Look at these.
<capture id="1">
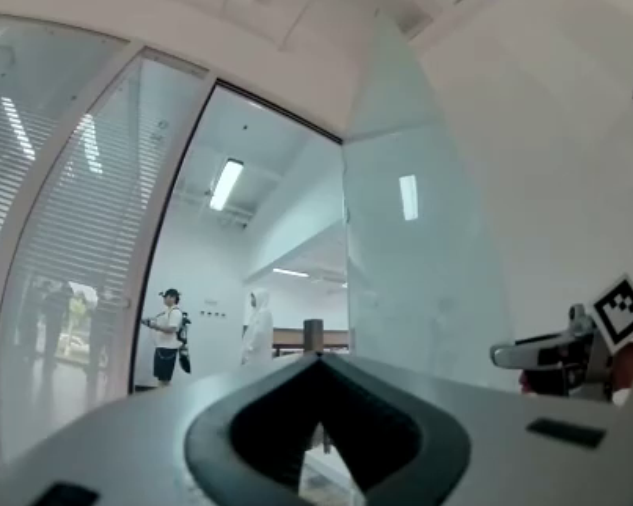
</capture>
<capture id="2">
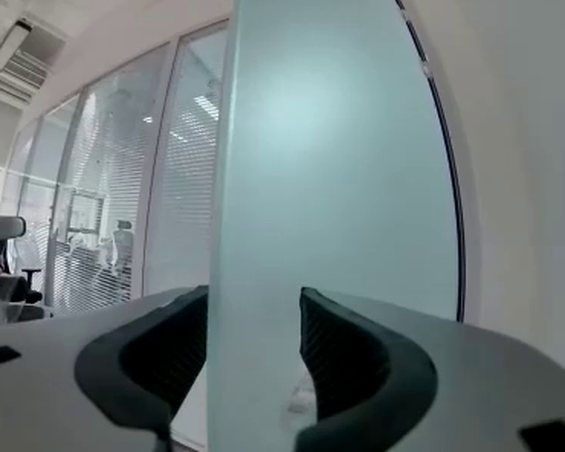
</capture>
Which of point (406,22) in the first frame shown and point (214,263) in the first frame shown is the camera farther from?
point (214,263) in the first frame shown
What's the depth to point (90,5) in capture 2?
roughly 4.7 feet
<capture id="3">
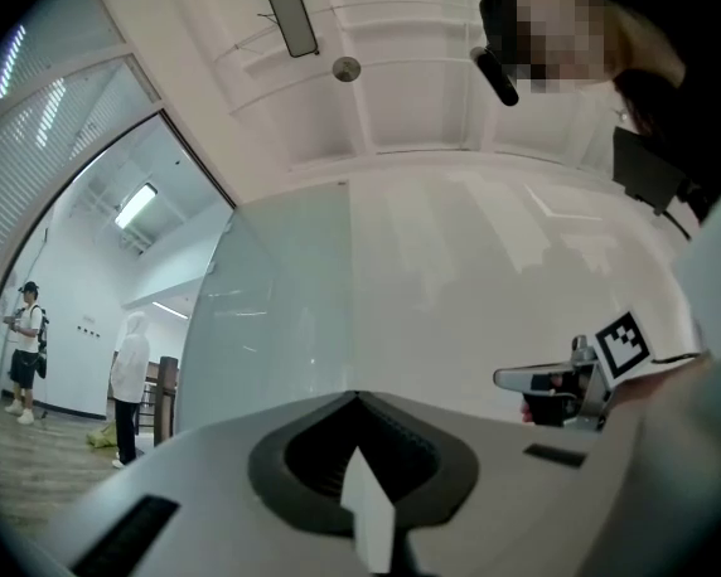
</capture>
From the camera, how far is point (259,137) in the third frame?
roughly 5.1 feet
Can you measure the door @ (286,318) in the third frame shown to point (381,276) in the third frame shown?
roughly 1.7 feet
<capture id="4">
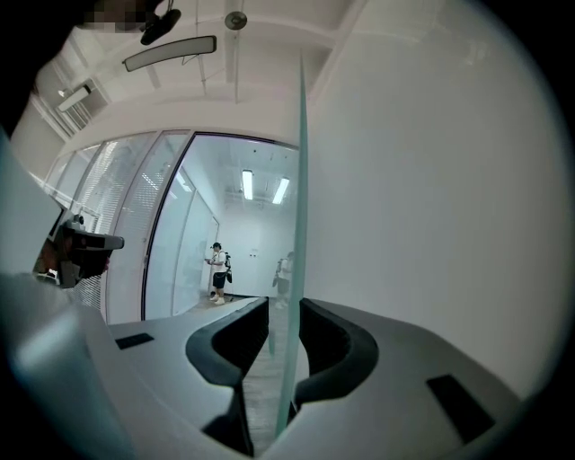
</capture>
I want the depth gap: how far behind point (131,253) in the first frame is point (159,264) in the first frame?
roughly 10.0 feet
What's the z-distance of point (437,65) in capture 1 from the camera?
roughly 4.6 feet
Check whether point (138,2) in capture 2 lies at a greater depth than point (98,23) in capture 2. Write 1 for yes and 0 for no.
0
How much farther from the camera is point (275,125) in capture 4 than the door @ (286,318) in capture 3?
1.8 feet
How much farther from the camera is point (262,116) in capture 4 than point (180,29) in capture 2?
0.8 feet
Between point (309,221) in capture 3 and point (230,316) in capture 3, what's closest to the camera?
point (230,316) in capture 3
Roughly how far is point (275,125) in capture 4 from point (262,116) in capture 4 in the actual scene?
roughly 0.7 feet
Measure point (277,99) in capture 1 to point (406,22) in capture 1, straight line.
roughly 6.0 feet
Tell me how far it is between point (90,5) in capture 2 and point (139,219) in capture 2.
roughly 10.0 feet
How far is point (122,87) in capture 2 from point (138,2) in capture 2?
roughly 4.1 feet
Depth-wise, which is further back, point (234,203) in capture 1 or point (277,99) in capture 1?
point (234,203) in capture 1
